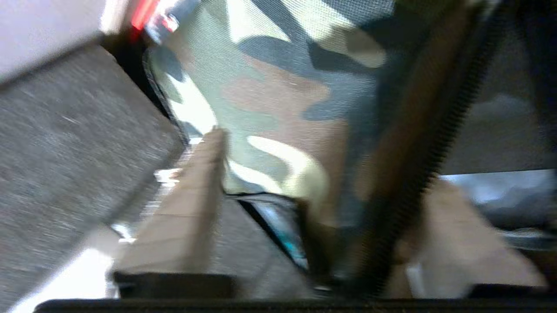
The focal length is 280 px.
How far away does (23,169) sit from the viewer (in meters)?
0.434

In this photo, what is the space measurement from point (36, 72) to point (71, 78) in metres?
0.049

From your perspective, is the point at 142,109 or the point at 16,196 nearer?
the point at 16,196

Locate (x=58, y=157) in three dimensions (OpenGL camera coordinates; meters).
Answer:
(-0.367, 0.002, -0.462)

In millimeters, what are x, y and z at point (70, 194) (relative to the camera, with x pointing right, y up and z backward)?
(-353, -60, -469)

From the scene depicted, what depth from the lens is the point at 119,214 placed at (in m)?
0.535

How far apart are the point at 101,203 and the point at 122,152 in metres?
0.098

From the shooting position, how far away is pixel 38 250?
1.448 feet

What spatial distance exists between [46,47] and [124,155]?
20.3 centimetres

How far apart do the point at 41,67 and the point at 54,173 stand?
18.1 centimetres

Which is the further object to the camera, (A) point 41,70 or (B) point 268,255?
(B) point 268,255

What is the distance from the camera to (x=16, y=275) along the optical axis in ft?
1.393

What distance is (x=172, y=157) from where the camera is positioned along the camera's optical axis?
0.586 metres

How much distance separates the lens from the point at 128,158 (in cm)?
52.6

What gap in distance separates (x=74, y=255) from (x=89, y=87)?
29.9 centimetres

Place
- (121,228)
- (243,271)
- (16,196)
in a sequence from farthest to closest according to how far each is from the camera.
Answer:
(243,271) > (121,228) > (16,196)

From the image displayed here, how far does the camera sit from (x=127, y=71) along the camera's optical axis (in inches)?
21.55

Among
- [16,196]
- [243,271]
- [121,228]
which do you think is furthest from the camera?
[243,271]

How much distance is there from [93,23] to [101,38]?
62mm

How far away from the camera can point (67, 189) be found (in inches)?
18.35

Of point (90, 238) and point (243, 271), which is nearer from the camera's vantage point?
point (90, 238)

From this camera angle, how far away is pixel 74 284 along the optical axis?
49.6cm

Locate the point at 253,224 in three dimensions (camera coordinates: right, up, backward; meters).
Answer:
(-0.068, -0.169, -0.714)
